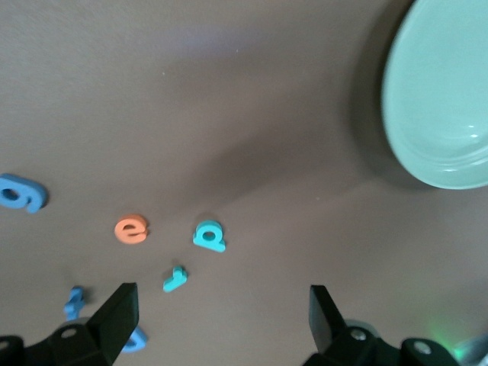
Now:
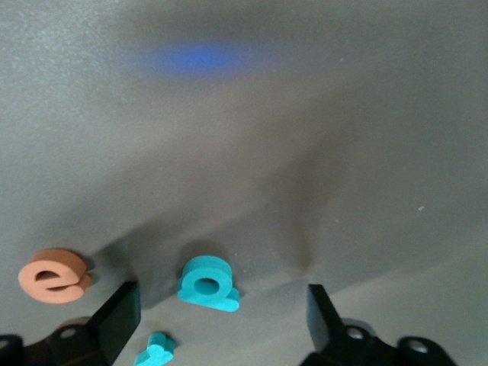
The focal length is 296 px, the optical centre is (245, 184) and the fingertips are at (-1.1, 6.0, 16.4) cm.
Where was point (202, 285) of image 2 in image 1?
[207, 235]
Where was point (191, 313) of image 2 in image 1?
[198, 253]
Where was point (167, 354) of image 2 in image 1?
[183, 278]
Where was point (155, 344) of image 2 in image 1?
[177, 271]
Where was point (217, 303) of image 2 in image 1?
[213, 246]
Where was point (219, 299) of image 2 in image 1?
[215, 243]
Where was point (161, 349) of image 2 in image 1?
[180, 274]
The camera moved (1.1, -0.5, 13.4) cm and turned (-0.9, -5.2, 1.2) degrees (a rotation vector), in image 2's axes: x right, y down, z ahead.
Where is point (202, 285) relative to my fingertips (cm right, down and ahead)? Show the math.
Same point in image 1: (207, 235)
Lens distortion: small
Corrected for the turn = (207, 235) rotated by (0.9, 5.2, -1.2) degrees = (235, 230)
Shift in y = 230 − 285 = -55 px
Pixels from centre = 230 − 184 = 46 px
Depth = (focal length × move down − pixels from centre × move ahead) ÷ shift = (296 × (-0.5) − 46 × 13.4) ÷ (-55) = (-148 − 616.4) ÷ (-55) = -764.4 ÷ (-55) = 13.9 cm
Right of the camera = (x − centre x) × depth ÷ focal length = (202 − 245) × 13.9 ÷ 296 = -2.0 cm
Down from the camera = (y − centre y) × depth ÷ focal length = (285 − 184) × 13.9 ÷ 296 = 4.7 cm
Offset = (right, down, depth) − fingertips = (-2.0, 4.7, 13.9) − (-1.1, 6.0, 16.4) = (-0.9, -1.3, -2.5) cm
Between the fingers? maybe
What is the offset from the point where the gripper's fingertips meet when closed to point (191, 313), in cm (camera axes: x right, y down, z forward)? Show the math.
Same point in image 1: (198, 253)
Lens distortion: small
Corrected for the turn = (198, 253) rotated by (0.9, 5.2, -1.2) degrees = (227, 248)
Shift in y = 248 − 313 = -65 px
Pixels from centre = 248 − 184 = 64 px
Depth = (focal length × move down − pixels from centre × move ahead) ÷ shift = (296 × (-0.5) − 64 × 13.4) ÷ (-65) = (-148 − 857.6) ÷ (-65) = -1005.6 ÷ (-65) = 15.5 cm
Right of the camera = (x − centre x) × depth ÷ focal length = (191 − 245) × 15.5 ÷ 296 = -2.8 cm
Down from the camera = (y − centre y) × depth ÷ focal length = (313 − 184) × 15.5 ÷ 296 = 6.8 cm
Offset = (right, down, depth) − fingertips = (-2.8, 6.8, 15.5) − (-1.1, 6.0, 16.4) = (-1.7, 0.8, -0.9) cm
Between the fingers? yes
